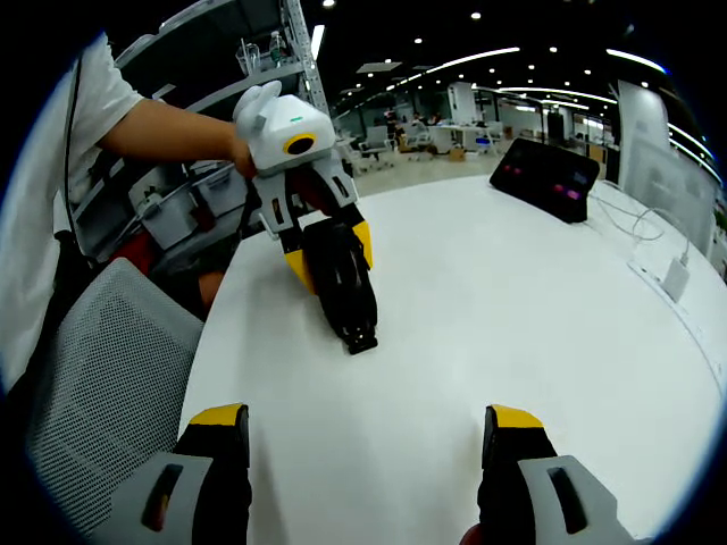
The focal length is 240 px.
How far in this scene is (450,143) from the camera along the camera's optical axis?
3.80 meters

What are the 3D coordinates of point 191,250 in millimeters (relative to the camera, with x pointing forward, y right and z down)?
(951, -870, -187)

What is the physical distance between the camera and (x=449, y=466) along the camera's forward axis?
106 millimetres

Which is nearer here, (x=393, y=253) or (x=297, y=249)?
(x=297, y=249)

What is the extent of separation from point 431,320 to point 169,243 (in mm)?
1404

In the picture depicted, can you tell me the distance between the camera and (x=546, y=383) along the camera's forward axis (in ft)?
0.41

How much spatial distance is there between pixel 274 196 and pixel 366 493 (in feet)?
0.83

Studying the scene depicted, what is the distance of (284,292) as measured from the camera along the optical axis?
0.29 m

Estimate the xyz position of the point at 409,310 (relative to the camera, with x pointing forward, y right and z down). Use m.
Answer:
(0.223, 0.040, 0.021)

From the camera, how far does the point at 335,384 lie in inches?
6.83

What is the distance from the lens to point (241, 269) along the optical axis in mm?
378

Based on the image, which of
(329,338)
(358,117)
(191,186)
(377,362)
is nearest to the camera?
(377,362)

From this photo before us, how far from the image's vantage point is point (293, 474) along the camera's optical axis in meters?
0.12

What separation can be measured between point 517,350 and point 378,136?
5.26 meters

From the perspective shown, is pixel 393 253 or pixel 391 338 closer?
pixel 391 338

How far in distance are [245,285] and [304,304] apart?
0.435 ft

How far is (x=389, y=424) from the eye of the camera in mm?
138
